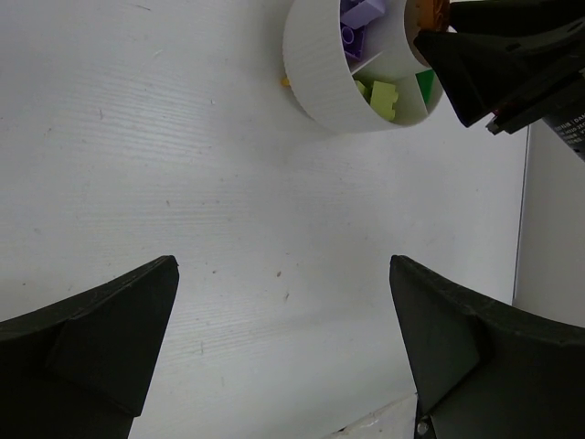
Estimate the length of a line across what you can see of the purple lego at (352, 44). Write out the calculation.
Physical size ≈ 2.4 cm
Opposite edges: (352, 29), (352, 60)
Size in pixels = 60 - 29 = 31 px
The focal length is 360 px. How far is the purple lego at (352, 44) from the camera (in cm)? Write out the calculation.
Distance from the camera = focal length * physical size / size in pixels = 360 * 2.4 / 31 = 27.9 cm
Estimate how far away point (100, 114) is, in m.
0.26
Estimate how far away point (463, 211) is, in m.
0.57
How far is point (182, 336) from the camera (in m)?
0.31
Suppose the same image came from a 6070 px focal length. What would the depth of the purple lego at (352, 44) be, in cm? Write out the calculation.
Distance from the camera = focal length * physical size / size in pixels = 6070 * 2.4 / 31 = 469.9 cm
